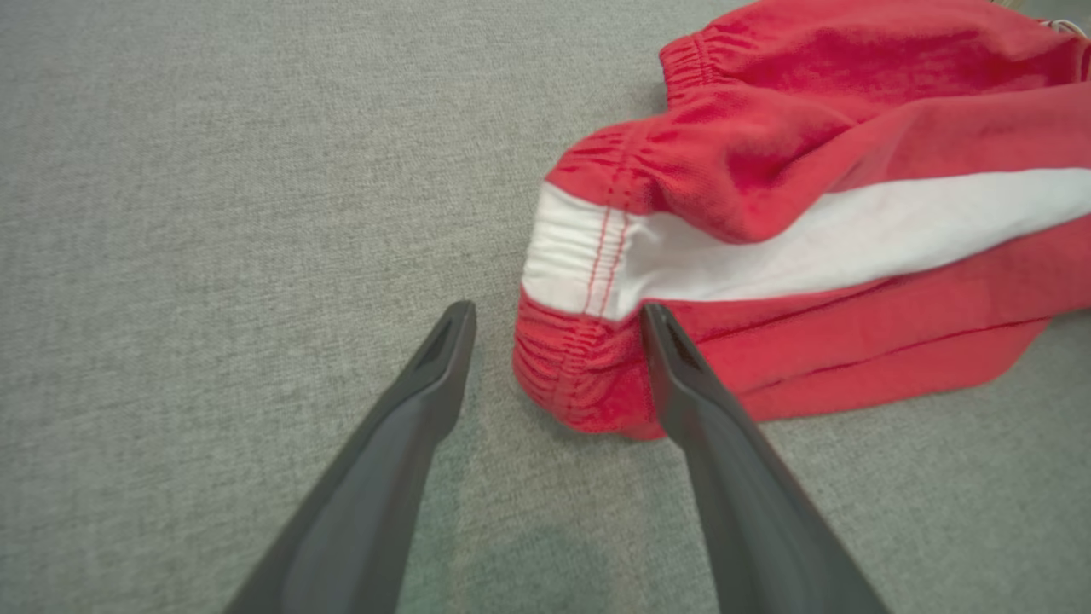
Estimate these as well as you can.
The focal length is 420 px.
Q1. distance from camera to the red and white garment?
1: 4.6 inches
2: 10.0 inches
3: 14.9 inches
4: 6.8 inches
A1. 1

